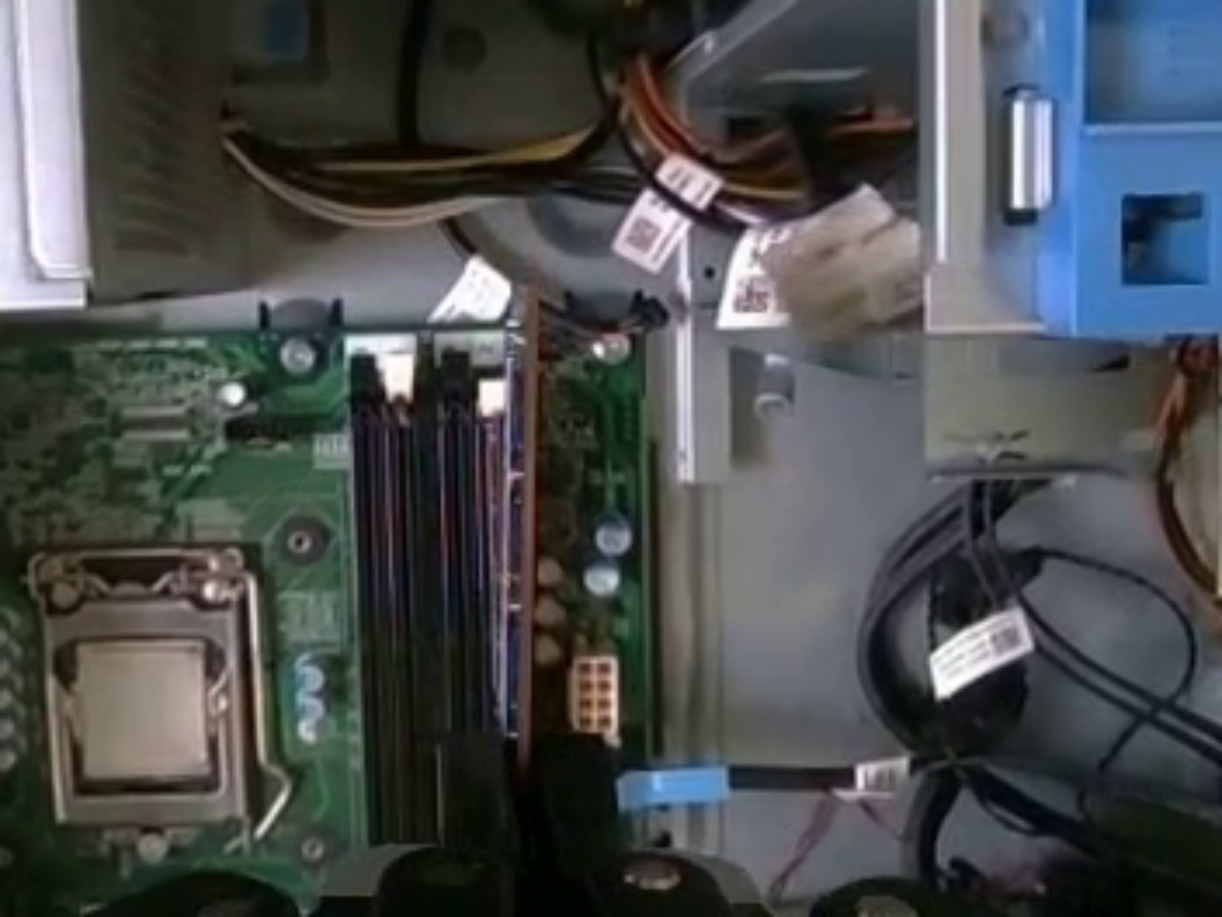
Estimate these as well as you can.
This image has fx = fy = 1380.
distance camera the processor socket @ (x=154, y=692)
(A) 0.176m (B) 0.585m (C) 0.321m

C

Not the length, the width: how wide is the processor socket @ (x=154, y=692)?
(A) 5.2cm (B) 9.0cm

A

